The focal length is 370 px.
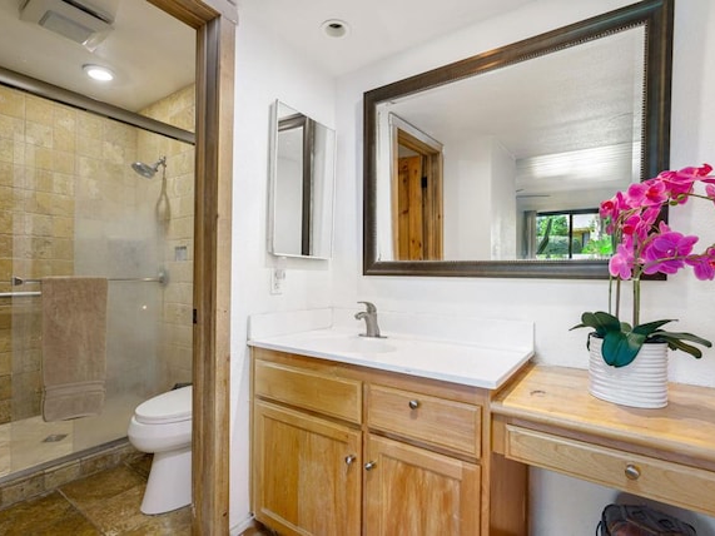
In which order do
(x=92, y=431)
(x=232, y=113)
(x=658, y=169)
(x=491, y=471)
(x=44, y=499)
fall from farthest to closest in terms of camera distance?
(x=92, y=431)
(x=44, y=499)
(x=232, y=113)
(x=658, y=169)
(x=491, y=471)

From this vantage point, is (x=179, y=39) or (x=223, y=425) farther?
(x=179, y=39)

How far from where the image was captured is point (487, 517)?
104cm

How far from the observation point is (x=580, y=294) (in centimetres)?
140

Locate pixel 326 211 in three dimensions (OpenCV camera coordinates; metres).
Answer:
(-0.17, -0.30, 1.94)

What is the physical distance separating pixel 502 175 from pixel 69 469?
8.52 feet

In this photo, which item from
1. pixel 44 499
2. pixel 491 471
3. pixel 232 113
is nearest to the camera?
pixel 491 471

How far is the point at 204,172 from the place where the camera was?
1468 mm

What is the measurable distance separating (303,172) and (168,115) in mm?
1348

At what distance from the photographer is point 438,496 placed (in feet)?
3.69

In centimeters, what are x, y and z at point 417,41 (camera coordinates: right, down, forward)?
(28, -105, 174)

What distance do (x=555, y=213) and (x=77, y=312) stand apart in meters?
2.36

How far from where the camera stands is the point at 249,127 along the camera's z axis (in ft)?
5.22

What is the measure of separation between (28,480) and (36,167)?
69.1 inches

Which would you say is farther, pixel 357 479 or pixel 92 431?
pixel 92 431

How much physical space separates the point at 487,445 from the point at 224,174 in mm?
1317

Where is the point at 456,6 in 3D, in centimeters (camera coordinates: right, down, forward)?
(40, -106, 152)

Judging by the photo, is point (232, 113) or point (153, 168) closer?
point (232, 113)

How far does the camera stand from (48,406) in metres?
1.82

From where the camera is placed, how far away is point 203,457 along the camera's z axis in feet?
4.77

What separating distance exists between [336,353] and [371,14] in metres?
1.40

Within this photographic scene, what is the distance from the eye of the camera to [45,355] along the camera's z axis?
1.84m

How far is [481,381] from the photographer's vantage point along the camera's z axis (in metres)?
1.04
